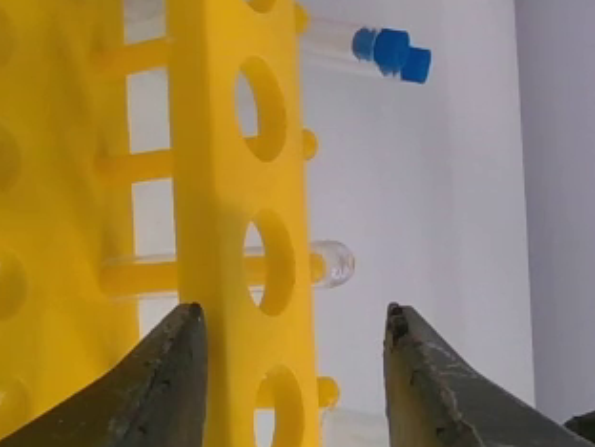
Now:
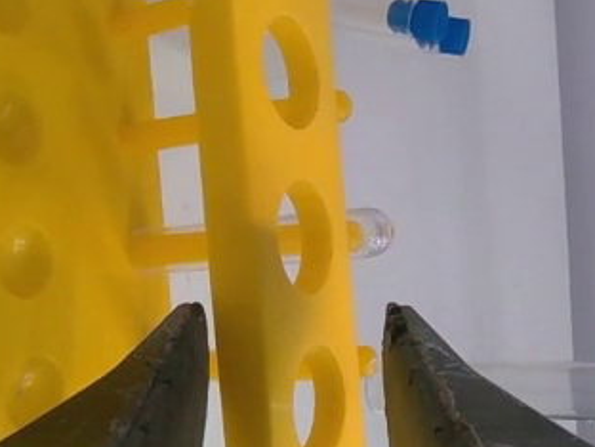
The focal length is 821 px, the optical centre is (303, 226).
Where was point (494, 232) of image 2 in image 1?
[451, 262]
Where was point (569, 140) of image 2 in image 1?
[525, 174]
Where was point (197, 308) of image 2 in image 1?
on the gripper
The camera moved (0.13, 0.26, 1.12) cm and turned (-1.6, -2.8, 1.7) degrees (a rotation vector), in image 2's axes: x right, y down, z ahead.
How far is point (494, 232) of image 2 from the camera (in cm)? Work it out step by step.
In image 1: (451, 262)
Lens distortion: small
Without the rotation = (451, 262) rotated by (1.6, 2.8, -1.7) degrees = (493, 234)
Disparity in y = 234 - 232 = 2 px, too small to triangulate
Estimated depth ≈ 59.0 cm
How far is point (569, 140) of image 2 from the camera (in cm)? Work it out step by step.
In image 1: (525, 174)
Lens distortion: small
Without the rotation = (525, 174) rotated by (1.6, 2.8, -1.7) degrees = (567, 143)
Disparity in y = 143 - 140 = 3 px, too small to triangulate
Estimated depth ≈ 87.0 cm
